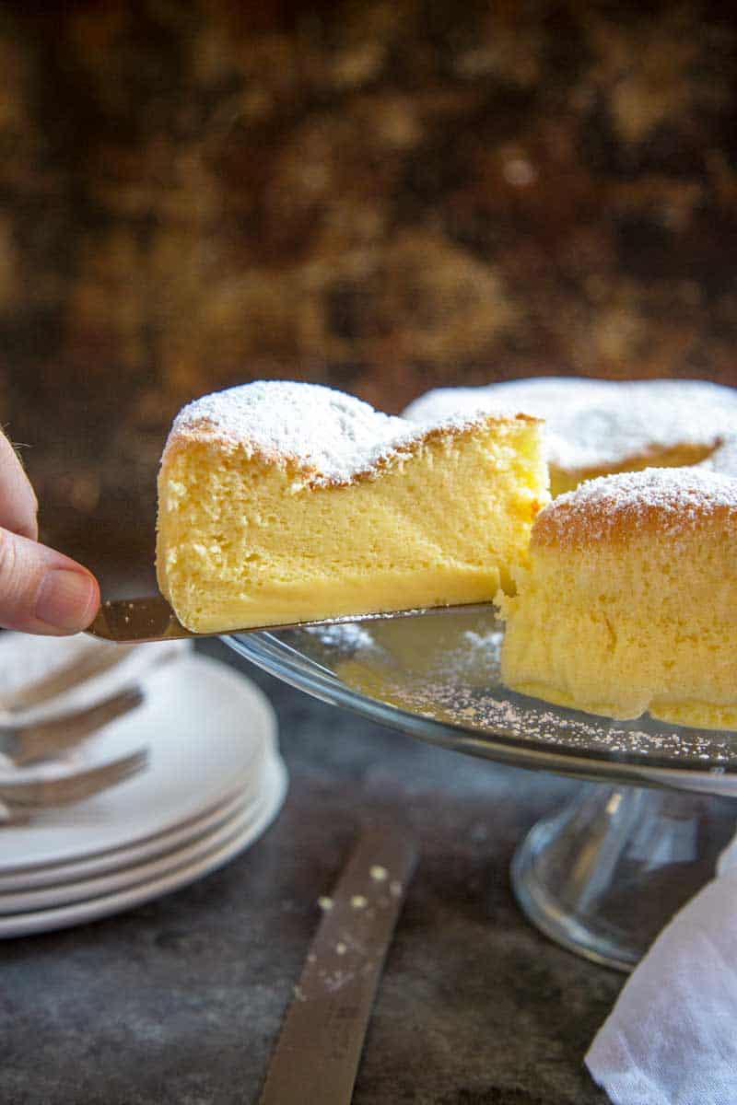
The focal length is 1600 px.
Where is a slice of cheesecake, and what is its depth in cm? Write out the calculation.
Pixel: (336, 507)
Opposite edges: (160, 517), (548, 497)
Apparent size = sqrt((548 - 160)^2 + (517 - 497)^2) = 389 px
Actual size: about 10.1 cm
Distance from the camera = focal length * actual size / apparent size = 1600 * 10.1 / 389 = 41.5 cm
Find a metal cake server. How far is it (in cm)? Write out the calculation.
Pixel: (170, 628)
Opposite edges: (87, 631), (488, 608)
Apparent size = sqrt((488 - 87)^2 + (631 - 608)^2) = 402 px
Actual size: about 10.1 cm
Distance from the camera = focal length * actual size / apparent size = 1600 * 10.1 / 402 = 40.2 cm
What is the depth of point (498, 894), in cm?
46.7
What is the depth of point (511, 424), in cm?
42.9
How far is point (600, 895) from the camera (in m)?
0.46
